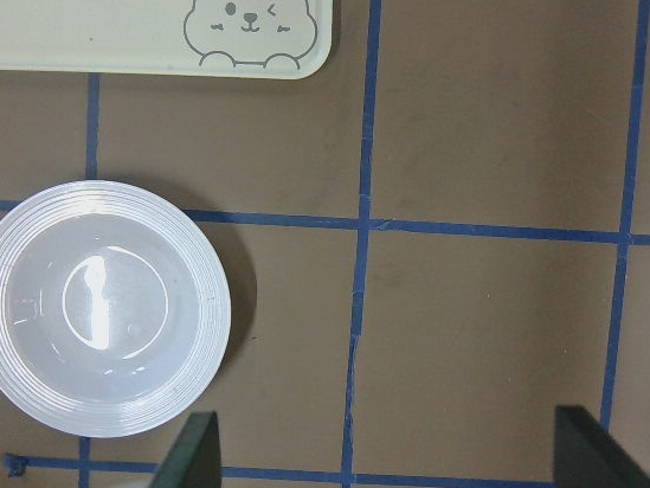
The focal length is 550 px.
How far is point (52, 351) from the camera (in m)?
0.488
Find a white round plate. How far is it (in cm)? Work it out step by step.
Position in the image: (98, 293)
Endpoints: (100, 181), (100, 436)
Span in the image = 436 - 181 = 255 px
Real span ≈ 22.2 cm
Depth = focal length · real span / span in the image = 550 · 22.2 / 255 = 47.9 cm
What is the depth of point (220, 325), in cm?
47.5
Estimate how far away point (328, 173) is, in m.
0.492
